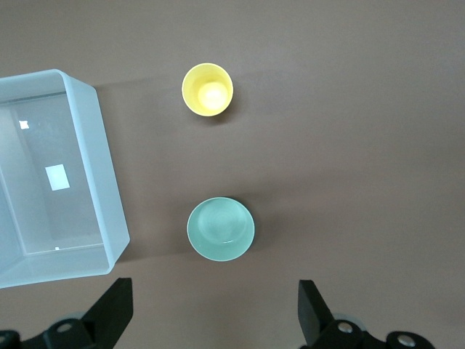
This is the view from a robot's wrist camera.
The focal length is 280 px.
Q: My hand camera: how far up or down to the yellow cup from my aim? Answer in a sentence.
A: The up/down move of the end effector in its own frame that lines it up with the yellow cup is 19.1 cm up.
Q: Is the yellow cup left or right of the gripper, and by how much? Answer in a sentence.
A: The left/right displacement of the yellow cup relative to the tool tip is 3.6 cm left.
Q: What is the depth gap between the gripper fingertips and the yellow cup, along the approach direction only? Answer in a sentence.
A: Only counting the approach direction, the yellow cup is forward of the fingertip plane by 32.2 cm.
